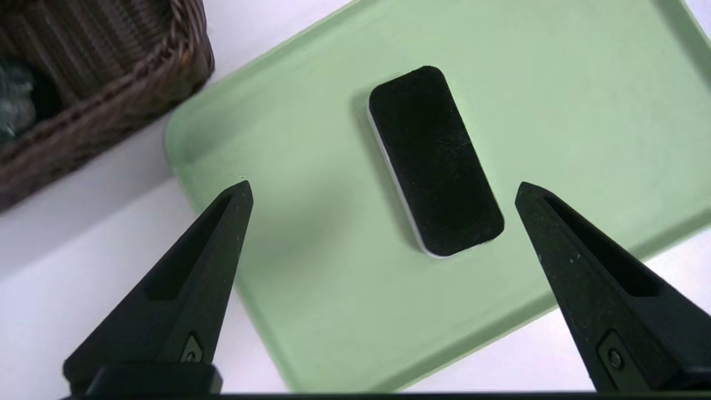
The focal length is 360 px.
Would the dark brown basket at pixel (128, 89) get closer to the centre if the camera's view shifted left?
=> yes
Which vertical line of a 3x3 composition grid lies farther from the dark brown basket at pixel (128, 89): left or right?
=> right
